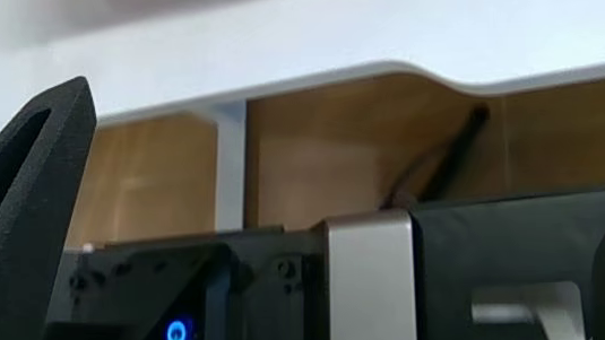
Operator: Pixel (58,44) or pixel (532,324): which one is farther away from the camera? Return JSON.
Robot: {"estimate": "pixel (58,44)"}
Operator: I'd like the distance from the camera to pixel (567,328). Answer in cm. Return JSON.
Robot: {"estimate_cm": 32.3}
Operator: Distance from camera: which is greater, pixel (357,51) or pixel (589,200)? Return JSON.
Robot: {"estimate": "pixel (357,51)"}
Operator: Does pixel (418,286) lie beyond 20 cm of the camera? Return JSON.
Robot: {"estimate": true}
Operator: In this picture, how far from the camera is pixel (516,284), in cm? Return JSON.
Robot: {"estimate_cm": 33.8}
